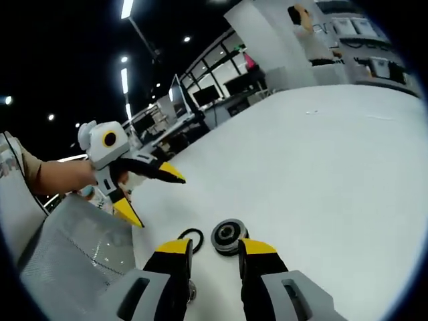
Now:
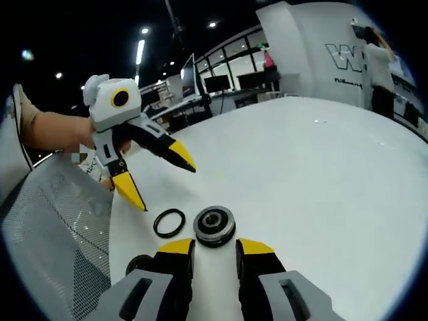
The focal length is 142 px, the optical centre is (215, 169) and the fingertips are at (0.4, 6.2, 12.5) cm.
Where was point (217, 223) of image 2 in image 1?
[231, 234]
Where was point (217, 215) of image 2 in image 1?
[230, 227]
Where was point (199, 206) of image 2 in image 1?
[213, 221]
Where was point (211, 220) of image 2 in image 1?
[226, 232]
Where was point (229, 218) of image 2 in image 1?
[241, 228]
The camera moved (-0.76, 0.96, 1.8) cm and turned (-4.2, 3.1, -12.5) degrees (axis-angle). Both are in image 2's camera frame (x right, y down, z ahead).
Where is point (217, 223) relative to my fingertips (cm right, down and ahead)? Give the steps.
Match in image 1: (231, 234)
Lens distortion: small
Without the rotation = (231, 234) rotated by (4.2, -3.1, 12.5) degrees = (210, 223)
Shift in x = 210 - 217 = -7 px, too small to triangulate
Depth: about 13.2 cm
Right of the camera: about 0.1 cm
Down from the camera: about 5.3 cm
From the fingertips = (right, down, depth) - fingertips = (0.1, 5.3, 13.2) - (0.4, 6.2, 12.5) = (-0.3, -0.9, 0.7) cm
If I closed now, would that point be between the fingertips? maybe
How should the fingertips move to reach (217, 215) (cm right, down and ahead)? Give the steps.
Match in image 1: (230, 227)
Lens distortion: small
Without the rotation = (230, 227) rotated by (4.2, -3.1, 12.5) degrees = (211, 216)
Shift in x = 211 - 217 = -6 px, too small to triangulate
Depth: about 13.7 cm
Right of the camera: about 0.2 cm
Down from the camera: about 4.7 cm
From the fingertips = (right, down, depth) - fingertips = (0.2, 4.7, 13.7) - (0.4, 6.2, 12.5) = (-0.2, -1.5, 1.2) cm
If I closed now, would that point be between the fingertips? maybe
